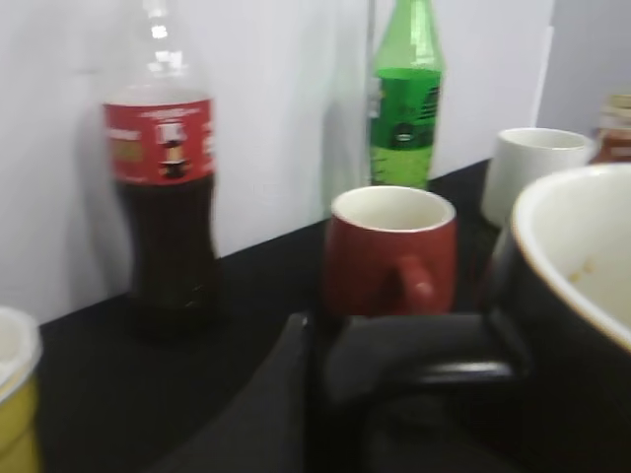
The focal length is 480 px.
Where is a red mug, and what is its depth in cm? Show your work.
Location: (390, 238)
Edges: (325, 251), (455, 251)
Size in pixels = 455 − 325 = 130 px
Physical size ≈ 8.3 cm
Depth = focal length × physical size / size in pixels = 480 × 8.3 / 130 = 30.6 cm
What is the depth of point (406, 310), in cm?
27.6
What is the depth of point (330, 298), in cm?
32.0
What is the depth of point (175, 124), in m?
0.265
